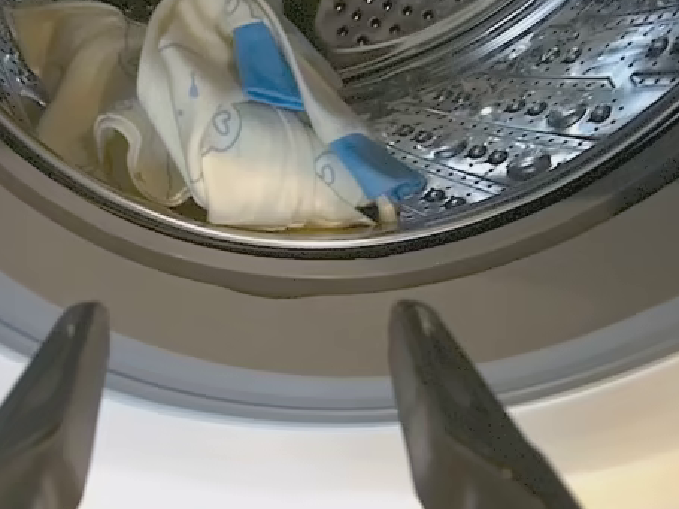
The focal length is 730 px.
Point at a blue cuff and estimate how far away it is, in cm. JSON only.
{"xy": [270, 84], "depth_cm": 30.6}
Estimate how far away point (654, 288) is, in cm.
23.5
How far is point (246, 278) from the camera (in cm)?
29.8
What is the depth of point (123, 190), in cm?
32.0
